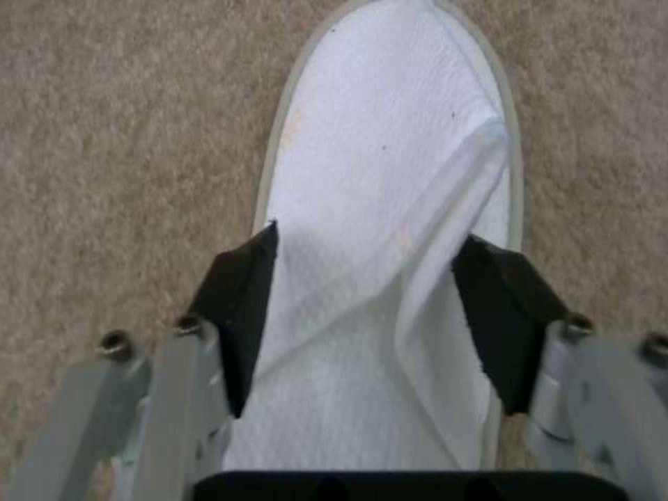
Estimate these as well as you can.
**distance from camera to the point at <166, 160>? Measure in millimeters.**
around 153 mm

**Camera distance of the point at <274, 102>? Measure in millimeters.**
around 164 mm

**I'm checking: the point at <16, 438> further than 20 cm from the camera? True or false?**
false

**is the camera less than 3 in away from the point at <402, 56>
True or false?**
false

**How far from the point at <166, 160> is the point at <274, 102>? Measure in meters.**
around 0.054 m

